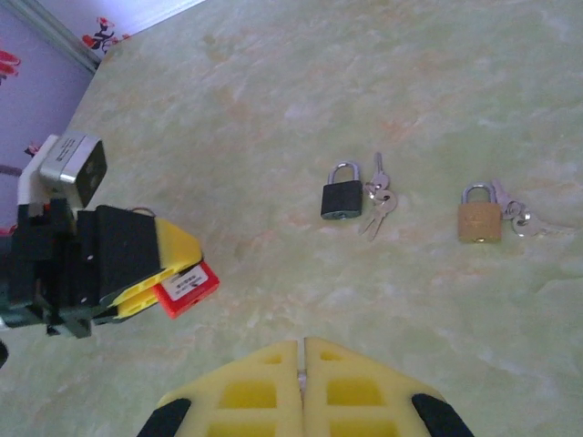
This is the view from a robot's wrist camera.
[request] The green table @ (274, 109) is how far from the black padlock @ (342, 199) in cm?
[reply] 16.0 centimeters
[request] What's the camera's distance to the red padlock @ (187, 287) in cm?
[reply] 23.7 centimeters
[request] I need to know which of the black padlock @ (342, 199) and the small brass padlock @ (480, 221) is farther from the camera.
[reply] the black padlock
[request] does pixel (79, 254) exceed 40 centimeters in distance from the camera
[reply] no
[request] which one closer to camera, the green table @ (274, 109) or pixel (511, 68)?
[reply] pixel (511, 68)
